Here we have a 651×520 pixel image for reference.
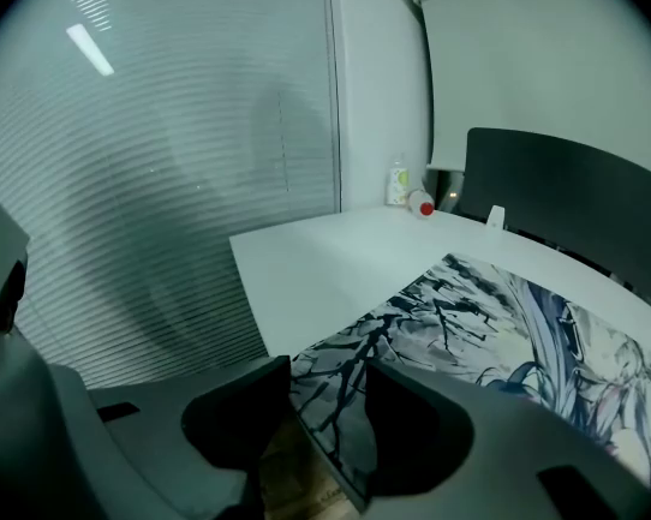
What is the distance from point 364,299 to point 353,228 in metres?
0.230

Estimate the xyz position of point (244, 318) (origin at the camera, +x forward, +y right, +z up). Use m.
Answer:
(0.522, -0.252, -0.182)

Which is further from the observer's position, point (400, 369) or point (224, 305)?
point (224, 305)

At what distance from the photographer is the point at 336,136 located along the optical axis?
45.3 cm

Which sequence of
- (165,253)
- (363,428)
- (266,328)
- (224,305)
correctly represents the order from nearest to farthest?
(363,428), (266,328), (165,253), (224,305)

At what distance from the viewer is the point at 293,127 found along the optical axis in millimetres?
401

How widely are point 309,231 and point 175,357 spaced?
570mm

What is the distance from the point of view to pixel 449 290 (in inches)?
6.75

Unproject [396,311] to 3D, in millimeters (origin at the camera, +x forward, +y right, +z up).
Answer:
(151, 63, -45)

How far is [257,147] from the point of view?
14.93 inches

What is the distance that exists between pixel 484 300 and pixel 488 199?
393mm

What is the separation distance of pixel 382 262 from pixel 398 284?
51mm

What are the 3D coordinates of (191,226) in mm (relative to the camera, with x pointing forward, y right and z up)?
(365, -311, 81)

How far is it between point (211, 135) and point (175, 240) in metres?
0.253

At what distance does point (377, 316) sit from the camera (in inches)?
5.81

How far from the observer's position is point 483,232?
0.338 meters

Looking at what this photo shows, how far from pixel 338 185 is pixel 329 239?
0.269 m

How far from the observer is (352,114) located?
43.3 cm

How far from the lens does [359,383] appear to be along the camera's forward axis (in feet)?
0.316

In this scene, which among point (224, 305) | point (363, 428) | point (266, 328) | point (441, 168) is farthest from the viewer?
point (441, 168)

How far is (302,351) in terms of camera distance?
120mm

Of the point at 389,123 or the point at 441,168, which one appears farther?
the point at 441,168

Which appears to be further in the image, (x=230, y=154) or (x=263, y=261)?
(x=230, y=154)
